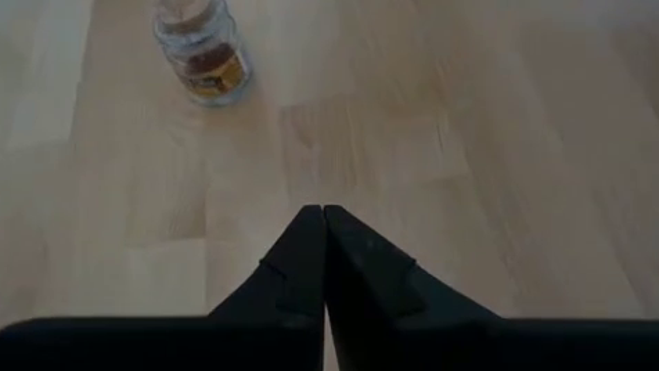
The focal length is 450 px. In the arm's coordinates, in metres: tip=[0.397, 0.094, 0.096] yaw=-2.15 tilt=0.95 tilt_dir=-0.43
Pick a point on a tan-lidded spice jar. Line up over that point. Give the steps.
Tan-lidded spice jar: at (194, 24)
Spot straight below the gripper: (353, 315)
Error right in the image: about -0.061 m
Error up in the image: about 0.123 m
Image right, in the arm's axes = (cos(yaw), sin(yaw)) = (cos(-2.15), sin(-2.15)) = (-0.547, -0.837)
Image up, in the arm's axes = (-sin(yaw), cos(yaw)) = (0.837, -0.547)
Move = error right * image right + error up * image up = -0.061 * (-0.547, -0.837) + 0.123 * (0.837, -0.547) = (0.136, -0.016) m
Goal = tip + move = (0.397, 0.094) + (0.136, -0.016) = (0.533, 0.078) m
Distance to move = sqrt(0.136^2 + (-0.016)^2) = 0.137 m
Lined up before the move (within 0.02 m)? 0.137 >= 0.02, so no
